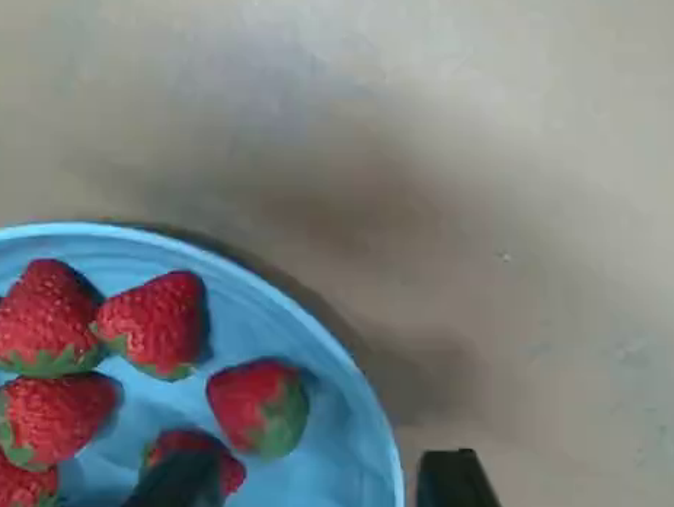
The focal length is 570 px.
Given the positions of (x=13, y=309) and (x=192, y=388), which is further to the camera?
(x=192, y=388)

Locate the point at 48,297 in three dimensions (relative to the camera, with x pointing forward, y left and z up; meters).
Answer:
(0.173, 0.087, -0.014)

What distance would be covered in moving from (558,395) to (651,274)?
0.053 m

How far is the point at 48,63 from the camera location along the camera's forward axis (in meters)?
0.178

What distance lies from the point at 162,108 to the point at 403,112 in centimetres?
7.5

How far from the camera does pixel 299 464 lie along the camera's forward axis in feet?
0.676

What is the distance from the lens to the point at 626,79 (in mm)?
172

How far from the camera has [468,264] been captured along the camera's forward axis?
18.9 centimetres

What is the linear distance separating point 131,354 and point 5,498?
0.073 metres

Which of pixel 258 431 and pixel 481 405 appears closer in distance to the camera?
pixel 258 431

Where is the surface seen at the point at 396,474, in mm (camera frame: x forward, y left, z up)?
(179, -19, -72)

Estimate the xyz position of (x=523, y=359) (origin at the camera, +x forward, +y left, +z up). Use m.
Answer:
(0.197, -0.067, -0.038)

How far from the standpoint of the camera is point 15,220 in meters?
0.191

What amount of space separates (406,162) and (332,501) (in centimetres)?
12.7

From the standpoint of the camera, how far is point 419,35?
171mm

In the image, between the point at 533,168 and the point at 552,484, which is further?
the point at 552,484

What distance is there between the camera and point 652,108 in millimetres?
173

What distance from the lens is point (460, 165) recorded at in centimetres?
18.0

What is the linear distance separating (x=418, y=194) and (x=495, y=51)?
48mm

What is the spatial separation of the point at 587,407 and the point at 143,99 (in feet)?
0.609

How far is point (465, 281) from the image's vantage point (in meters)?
0.190
